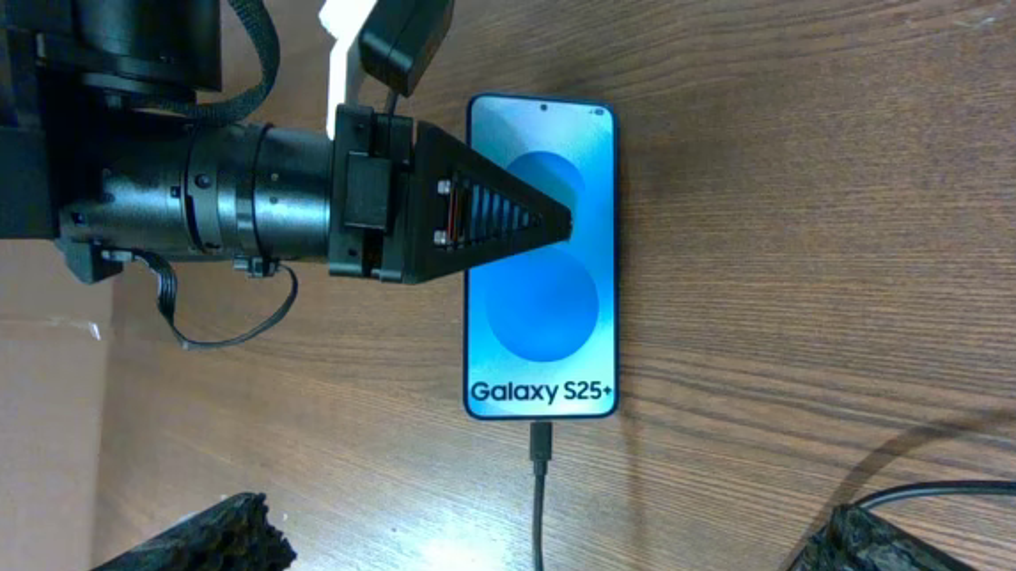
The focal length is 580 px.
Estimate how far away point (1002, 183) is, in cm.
20.1
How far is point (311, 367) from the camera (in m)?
0.462
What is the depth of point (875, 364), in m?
0.222
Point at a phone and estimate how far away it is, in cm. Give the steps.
Pixel: (543, 295)
Edges: (540, 98), (540, 417)
Apparent size = 417 - 98 = 319 px
True size: about 16.0 cm
Depth = focal length * true size / apparent size = 580 * 16.0 / 319 = 29.1 cm
